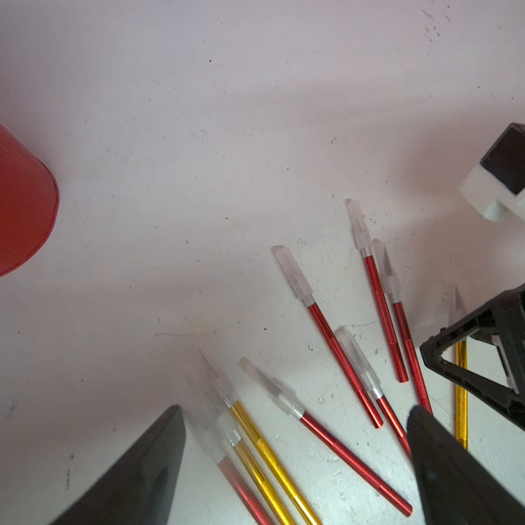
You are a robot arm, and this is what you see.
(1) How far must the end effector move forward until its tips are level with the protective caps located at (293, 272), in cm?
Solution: Around 14 cm to go.
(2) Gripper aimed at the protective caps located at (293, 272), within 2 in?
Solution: yes
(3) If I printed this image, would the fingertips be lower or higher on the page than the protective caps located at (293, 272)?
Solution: The fingertips are lower in the image.
